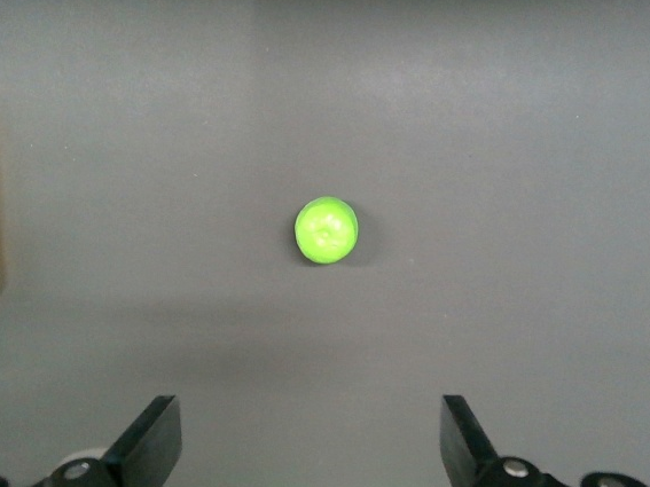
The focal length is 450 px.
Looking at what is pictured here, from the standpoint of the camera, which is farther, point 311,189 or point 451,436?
point 311,189

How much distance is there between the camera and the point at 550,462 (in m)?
0.609

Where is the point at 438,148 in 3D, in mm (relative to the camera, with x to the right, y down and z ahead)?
(139, -116, 545)

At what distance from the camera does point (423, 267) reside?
22.43 inches

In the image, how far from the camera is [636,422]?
595 mm

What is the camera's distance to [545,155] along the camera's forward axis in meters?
0.542

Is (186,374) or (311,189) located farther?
(186,374)

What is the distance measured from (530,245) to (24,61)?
26.19 inches

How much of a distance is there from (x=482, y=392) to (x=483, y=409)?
2.6cm

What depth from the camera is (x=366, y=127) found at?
1.783 ft

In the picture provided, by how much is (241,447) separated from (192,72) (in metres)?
0.504

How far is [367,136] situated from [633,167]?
1.086 feet

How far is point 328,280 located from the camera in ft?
1.891

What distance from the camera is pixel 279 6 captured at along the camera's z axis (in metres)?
0.524

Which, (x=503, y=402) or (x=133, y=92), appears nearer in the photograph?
(x=133, y=92)

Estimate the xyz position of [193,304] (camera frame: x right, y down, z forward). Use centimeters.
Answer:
(-17.5, 8.1, 58.8)

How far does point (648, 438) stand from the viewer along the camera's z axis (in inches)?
23.54

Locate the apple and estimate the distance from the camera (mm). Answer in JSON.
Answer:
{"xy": [328, 228], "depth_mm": 498}
